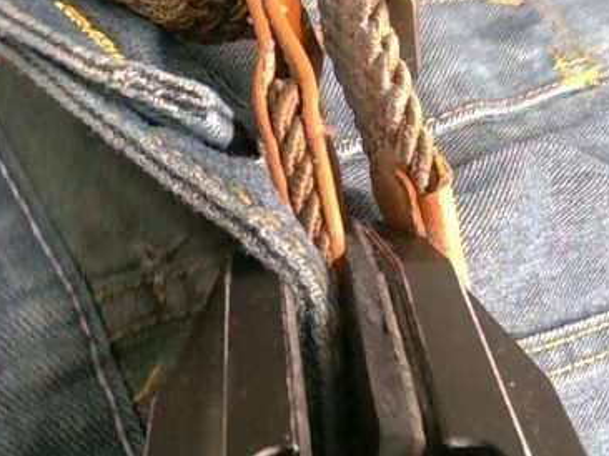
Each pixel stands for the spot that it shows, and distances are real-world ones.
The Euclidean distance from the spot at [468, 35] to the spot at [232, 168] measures 4 inches.
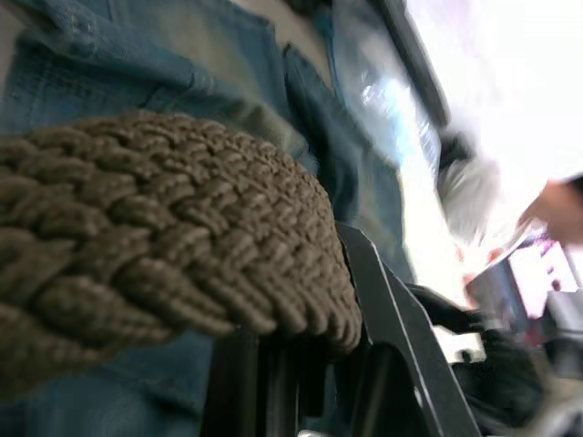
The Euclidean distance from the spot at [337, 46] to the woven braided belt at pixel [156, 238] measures 20 inches.
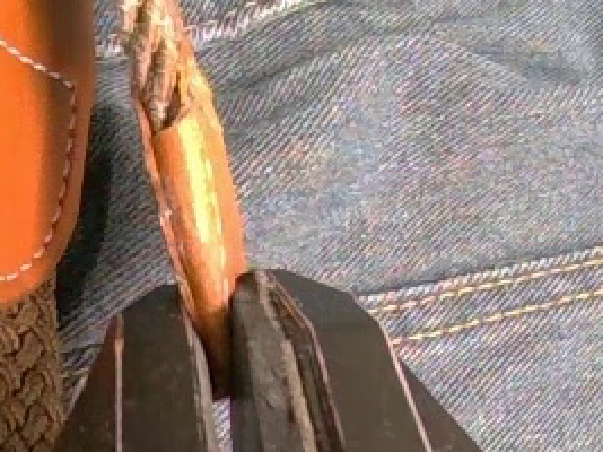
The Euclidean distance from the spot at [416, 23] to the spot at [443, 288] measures 2 inches.
